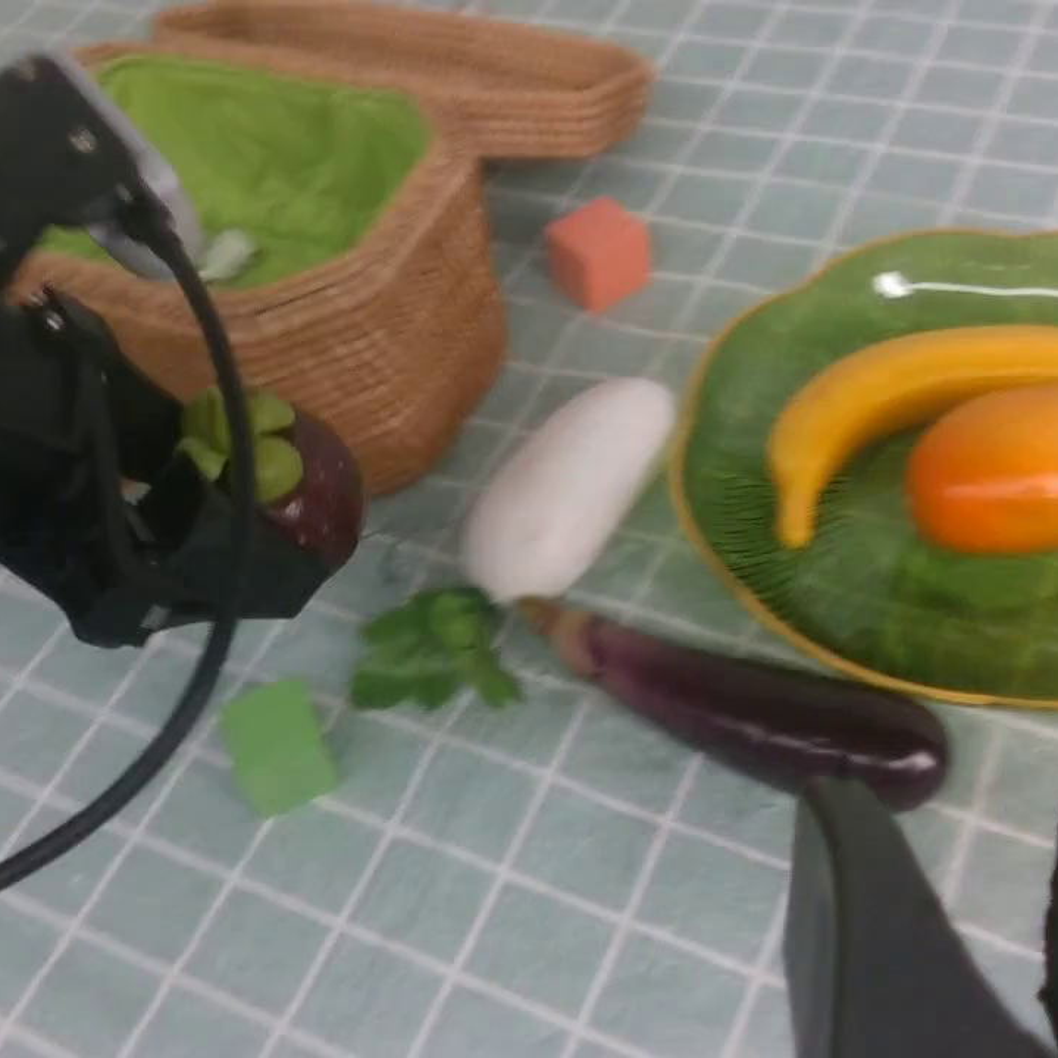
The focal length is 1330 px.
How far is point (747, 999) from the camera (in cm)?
44.3
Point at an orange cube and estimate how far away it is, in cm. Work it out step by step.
Pixel: (600, 252)
Endpoints: (556, 280), (647, 225)
Size in the image = √((647 - 556)² + (280 - 225)²) = 106 px
Physical size ≈ 5.2 cm
Depth = focal length · physical size / size in the image = 1330 · 5.2 / 106 = 65.2 cm
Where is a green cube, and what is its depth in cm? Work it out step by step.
Pixel: (278, 741)
Endpoints: (256, 687), (300, 805)
Size in the image = √((300 - 256)² + (805 - 687)²) = 126 px
Physical size ≈ 4.9 cm
Depth = focal length · physical size / size in the image = 1330 · 4.9 / 126 = 51.7 cm
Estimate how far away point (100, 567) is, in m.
0.331
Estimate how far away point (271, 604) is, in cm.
38.9
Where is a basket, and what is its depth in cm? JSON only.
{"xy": [390, 309], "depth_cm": 54.5}
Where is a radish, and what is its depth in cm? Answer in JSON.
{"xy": [565, 484], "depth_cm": 53.9}
